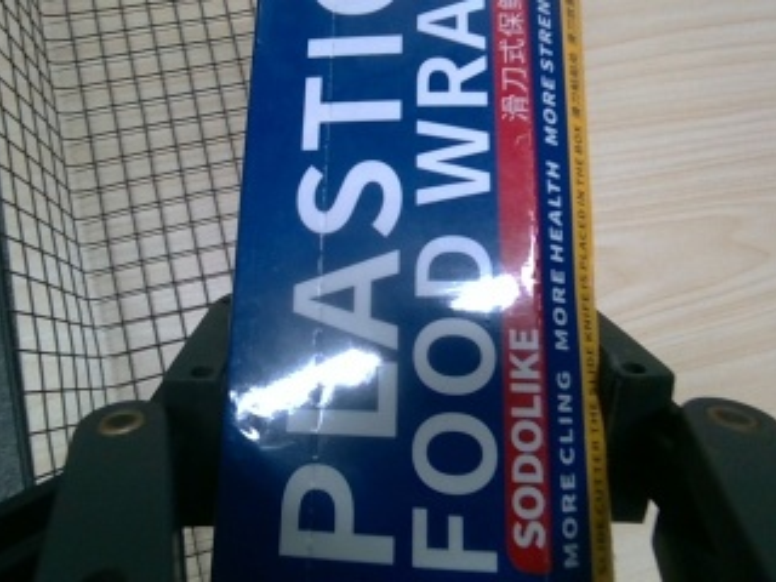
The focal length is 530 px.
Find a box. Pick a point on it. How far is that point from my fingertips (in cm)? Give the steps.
Where the fingertips would meet: at (389, 326), depth ≈ 11.4 cm
Box: at (401, 243), depth ≈ 7.5 cm
Forward = object depth - fingertip depth = 7.5 - 11.4 = -3.9 cm
Right of the fingertips ≈ -0.2 cm
Down from the fingertips ≈ -1.4 cm
Total distance = sqrt(forward^2 + right^2 + down^2) = sqrt((-3.9)^2 + (-0.2)^2 + (-1.4)^2) = 4.1 cm
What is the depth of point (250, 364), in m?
0.074
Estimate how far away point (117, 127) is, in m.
0.253
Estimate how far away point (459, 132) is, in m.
0.078
